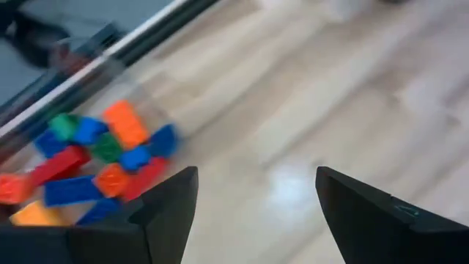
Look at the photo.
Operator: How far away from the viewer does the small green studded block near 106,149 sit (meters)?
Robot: Estimated at 0.304m.
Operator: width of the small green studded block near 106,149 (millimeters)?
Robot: Close to 38mm.
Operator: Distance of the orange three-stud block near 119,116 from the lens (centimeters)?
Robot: Looks like 31.2cm.
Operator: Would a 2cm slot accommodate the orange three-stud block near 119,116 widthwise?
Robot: Nope
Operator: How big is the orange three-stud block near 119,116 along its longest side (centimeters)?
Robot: Probably 6.4cm.
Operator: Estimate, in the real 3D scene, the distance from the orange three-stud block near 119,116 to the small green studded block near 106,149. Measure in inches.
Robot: About 1.8in.
